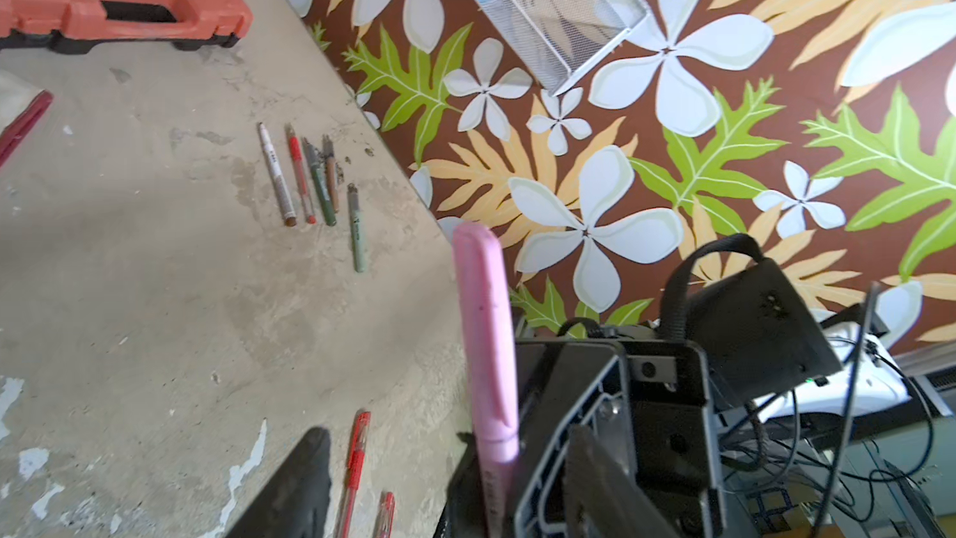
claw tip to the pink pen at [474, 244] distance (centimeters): 4.8
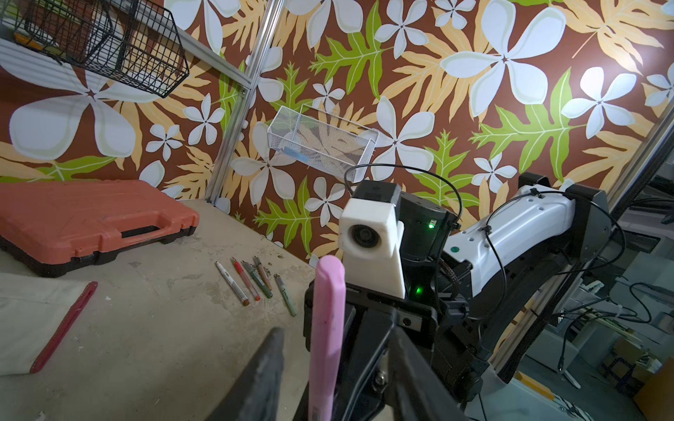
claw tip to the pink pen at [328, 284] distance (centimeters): 2.5
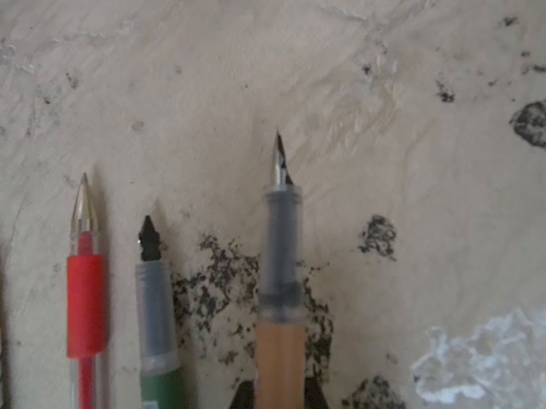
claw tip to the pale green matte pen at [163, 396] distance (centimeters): 3.2
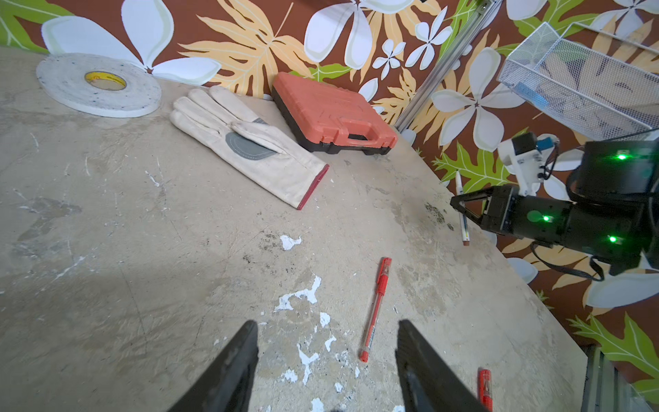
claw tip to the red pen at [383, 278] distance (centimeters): 24.9
